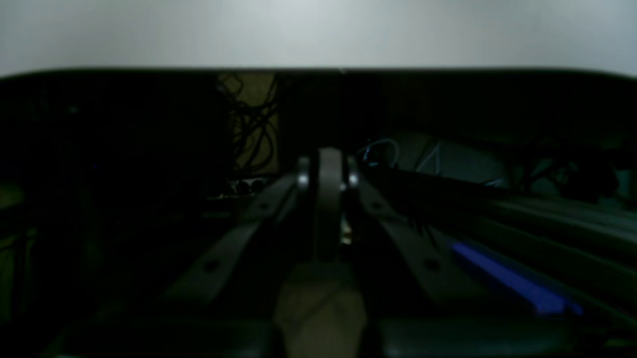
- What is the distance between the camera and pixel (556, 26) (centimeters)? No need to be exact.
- 13cm
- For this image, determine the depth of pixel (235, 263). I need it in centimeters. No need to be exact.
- 6cm
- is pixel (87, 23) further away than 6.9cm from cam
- yes
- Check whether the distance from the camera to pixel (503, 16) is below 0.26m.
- yes
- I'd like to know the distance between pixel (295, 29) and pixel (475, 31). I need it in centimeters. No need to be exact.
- 8cm
